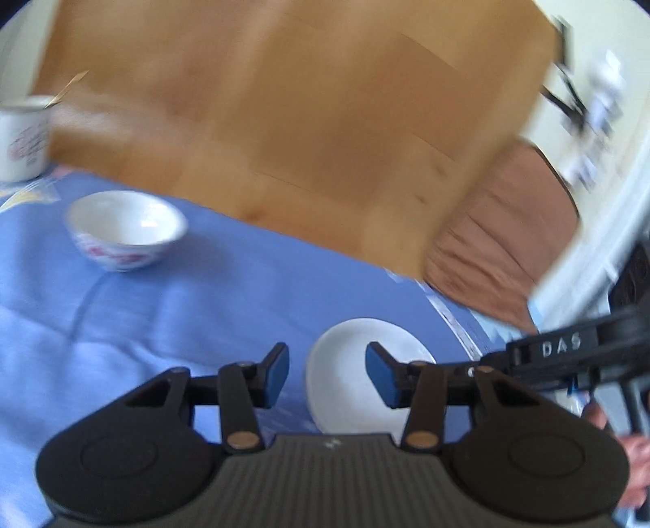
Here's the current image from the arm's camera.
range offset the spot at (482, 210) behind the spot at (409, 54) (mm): 153
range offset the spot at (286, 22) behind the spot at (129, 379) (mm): 137
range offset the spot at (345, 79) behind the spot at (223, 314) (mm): 116
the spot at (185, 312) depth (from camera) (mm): 192
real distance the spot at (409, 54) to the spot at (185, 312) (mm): 398
